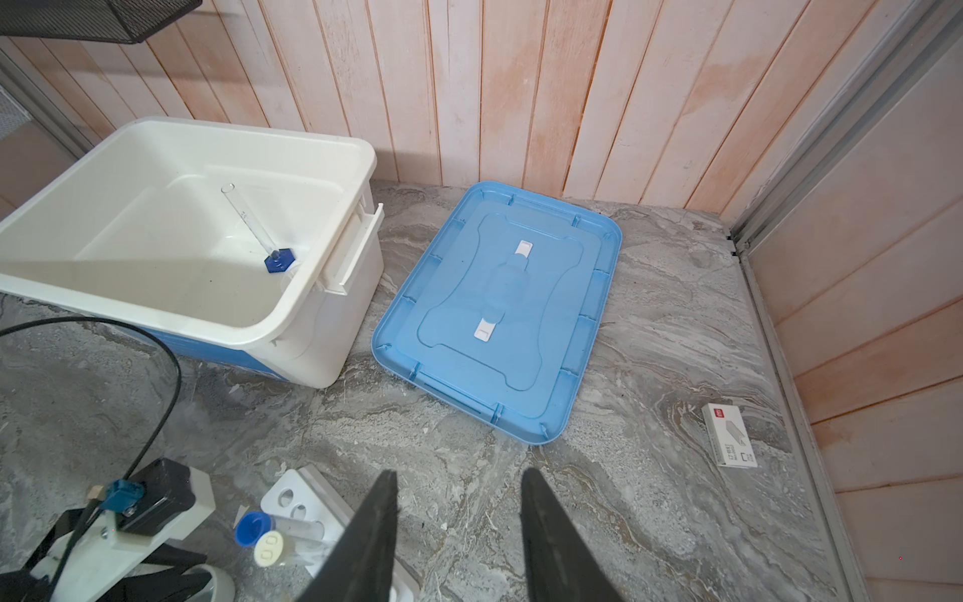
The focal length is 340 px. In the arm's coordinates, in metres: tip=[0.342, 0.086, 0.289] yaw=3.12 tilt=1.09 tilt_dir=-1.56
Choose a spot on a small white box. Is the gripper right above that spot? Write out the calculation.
Small white box: at (724, 419)
Where the gripper would land: (472, 531)
Offset right in the image ≈ 0.263 m
Offset up in the image ≈ 0.087 m
Image right, in the arm's axes = (cos(yaw), sin(yaw)) = (cos(3.12), sin(3.12)) = (-1.000, 0.022)
Image up, in the arm's axes = (-sin(yaw), cos(yaw)) = (-0.022, -1.000)
Move = offset right × image right + offset up × image up = 0.263 × (-1.000, 0.022) + 0.087 × (-0.022, -1.000) = (-0.265, -0.081) m
New position = tip + move = (0.342, 0.086) + (-0.265, -0.081) = (0.077, 0.005) m
Distance to move = √((-0.265)² + (-0.081)²) = 0.277 m
Lined up (within 0.02 m)? 0.277 ≥ 0.02, so no
